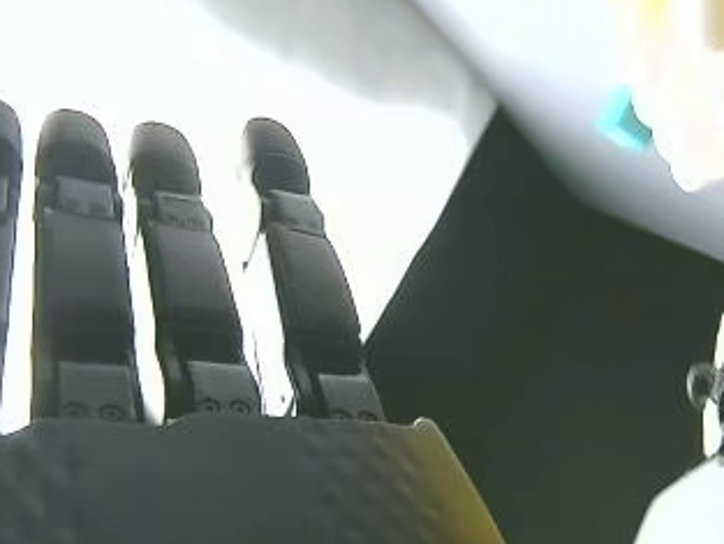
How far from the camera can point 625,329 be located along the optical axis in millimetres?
812

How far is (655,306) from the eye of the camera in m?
0.80

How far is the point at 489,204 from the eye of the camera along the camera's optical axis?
0.77 meters

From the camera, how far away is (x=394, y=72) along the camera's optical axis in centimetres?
60.9

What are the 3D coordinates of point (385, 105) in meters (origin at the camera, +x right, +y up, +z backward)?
(0.018, 0.133, -0.615)

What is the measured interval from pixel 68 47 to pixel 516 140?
464mm

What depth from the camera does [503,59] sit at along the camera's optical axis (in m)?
0.59

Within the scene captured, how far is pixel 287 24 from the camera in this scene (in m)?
0.52

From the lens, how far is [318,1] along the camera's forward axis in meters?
0.53

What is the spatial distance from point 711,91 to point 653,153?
27.6 cm

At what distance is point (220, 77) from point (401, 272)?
0.922 ft

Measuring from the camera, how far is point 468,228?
76.3 centimetres

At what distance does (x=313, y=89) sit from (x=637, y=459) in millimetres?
539

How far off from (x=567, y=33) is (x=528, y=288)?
38.4 cm

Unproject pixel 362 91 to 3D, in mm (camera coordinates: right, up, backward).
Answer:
(-1, 139, -592)

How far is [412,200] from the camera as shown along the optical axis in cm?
68.7

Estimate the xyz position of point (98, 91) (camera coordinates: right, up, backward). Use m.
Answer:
(-0.158, 0.107, -0.449)
